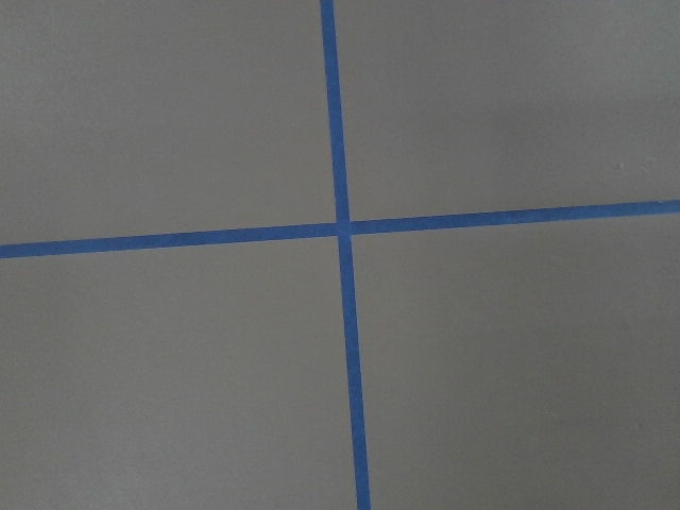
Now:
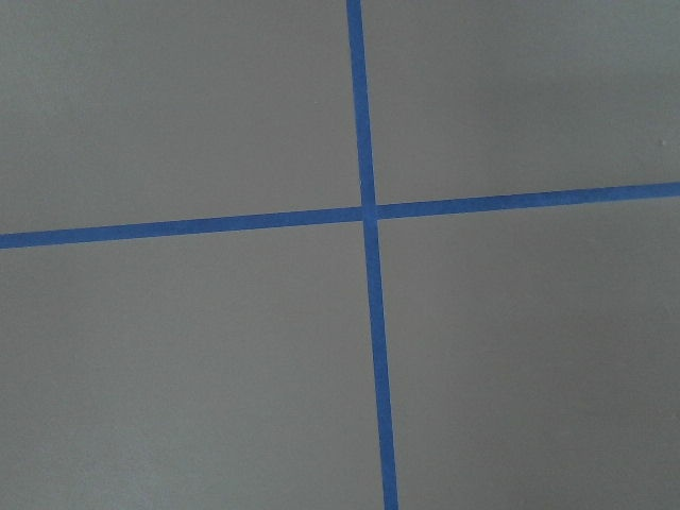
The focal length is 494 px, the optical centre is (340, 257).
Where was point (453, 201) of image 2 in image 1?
[422, 218]
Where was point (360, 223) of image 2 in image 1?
[335, 238]
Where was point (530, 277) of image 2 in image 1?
[496, 291]
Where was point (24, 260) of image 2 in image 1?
[16, 270]
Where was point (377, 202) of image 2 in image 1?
[351, 218]
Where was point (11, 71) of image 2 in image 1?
[7, 92]
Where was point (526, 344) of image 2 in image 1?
[492, 355]
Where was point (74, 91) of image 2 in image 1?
[67, 112]
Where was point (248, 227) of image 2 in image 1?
[229, 241]
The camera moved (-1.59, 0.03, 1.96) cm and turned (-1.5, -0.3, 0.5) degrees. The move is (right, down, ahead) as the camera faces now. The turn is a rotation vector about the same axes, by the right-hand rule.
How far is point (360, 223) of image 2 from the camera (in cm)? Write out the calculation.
Match in image 1: (335, 238)
Lens distortion: small
Without the rotation = (335, 238) rotated by (1.5, 0.3, -0.5) degrees = (337, 225)
Shift in x = 337 - 360 = -23 px
Pixels from centre = 337 - 340 = -3 px
Depth = (focal length × move right - pixels from centre × move ahead) / shift = (494 × (-1.59) - (-3) × 1.96) / (-23) = (-785.46 - (-5.88)) / (-23) = -779.58 / (-23) = 33.9 cm
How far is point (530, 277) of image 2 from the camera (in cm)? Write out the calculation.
Match in image 1: (496, 291)
Lens distortion: small
Without the rotation = (496, 291) rotated by (1.5, 0.3, -0.5) degrees = (499, 277)
Shift in x = 499 - 530 = -31 px
Pixels from centre = 499 - 340 = 159 px
Depth = (focal length × move right - pixels from centre × move ahead) / shift = (494 × (-1.59) - 159 × 1.96) / (-31) = (-785.46 - 311.64) / (-31) = -1097.1 / (-31) = 35.4 cm
